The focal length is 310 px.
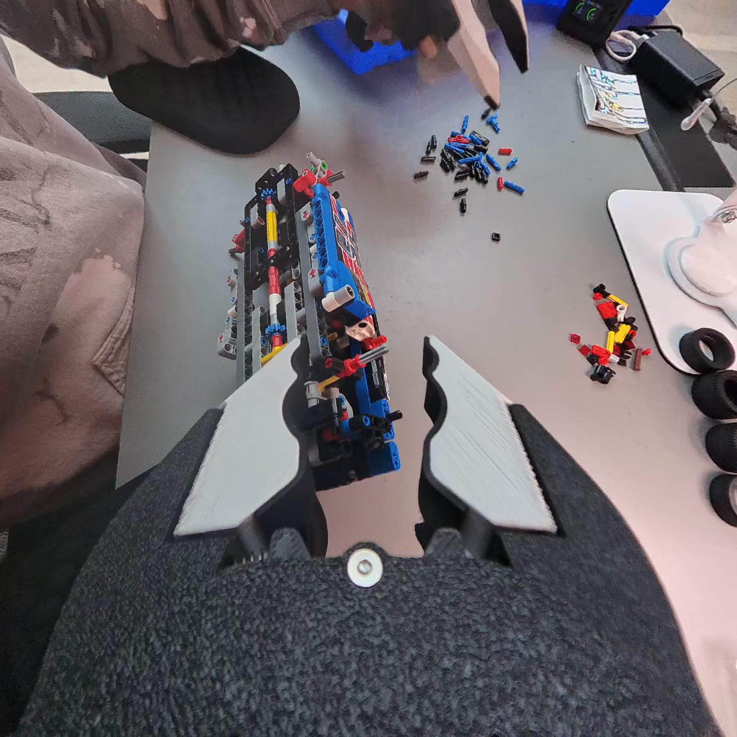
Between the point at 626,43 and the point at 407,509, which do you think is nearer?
the point at 407,509

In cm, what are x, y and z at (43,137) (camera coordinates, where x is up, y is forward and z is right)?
(14.9, 20.0, -21.0)

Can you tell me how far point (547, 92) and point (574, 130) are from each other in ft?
0.228

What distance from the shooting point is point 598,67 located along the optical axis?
43.9cm

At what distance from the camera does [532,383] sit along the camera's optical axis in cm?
27.8

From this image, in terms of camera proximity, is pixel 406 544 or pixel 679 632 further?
pixel 406 544

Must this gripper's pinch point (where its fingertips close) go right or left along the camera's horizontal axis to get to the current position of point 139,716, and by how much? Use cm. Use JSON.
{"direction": "left", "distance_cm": 2.8}

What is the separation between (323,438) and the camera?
0.151 meters

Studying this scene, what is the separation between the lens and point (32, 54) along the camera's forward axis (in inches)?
45.56

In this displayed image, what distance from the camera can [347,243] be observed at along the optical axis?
19.3 centimetres

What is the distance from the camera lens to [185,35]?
290 mm

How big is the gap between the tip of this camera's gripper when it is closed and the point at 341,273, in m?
0.043

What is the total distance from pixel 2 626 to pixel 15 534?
0.072 metres

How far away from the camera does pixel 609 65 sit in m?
0.444

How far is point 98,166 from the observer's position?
250 millimetres

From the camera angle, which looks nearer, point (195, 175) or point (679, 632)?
point (679, 632)

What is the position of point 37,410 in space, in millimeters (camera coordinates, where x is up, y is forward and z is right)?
(-29, 208, -223)

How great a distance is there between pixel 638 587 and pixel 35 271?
273 millimetres

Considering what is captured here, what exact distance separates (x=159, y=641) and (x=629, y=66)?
749mm

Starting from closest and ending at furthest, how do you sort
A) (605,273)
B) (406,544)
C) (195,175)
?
1. (406,544)
2. (195,175)
3. (605,273)

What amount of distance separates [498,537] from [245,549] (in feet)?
0.168

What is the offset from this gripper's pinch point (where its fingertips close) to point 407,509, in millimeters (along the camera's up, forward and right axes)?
(-121, 81, 29)

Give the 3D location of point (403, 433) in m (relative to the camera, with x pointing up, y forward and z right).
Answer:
(-0.053, 0.251, 0.028)

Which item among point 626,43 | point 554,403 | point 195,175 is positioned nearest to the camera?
point 554,403

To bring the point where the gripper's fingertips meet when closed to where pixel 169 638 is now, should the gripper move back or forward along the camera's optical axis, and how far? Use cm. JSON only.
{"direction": "back", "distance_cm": 10.9}

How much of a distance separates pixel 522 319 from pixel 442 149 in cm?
21.6

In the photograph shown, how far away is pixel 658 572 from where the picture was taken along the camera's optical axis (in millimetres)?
241
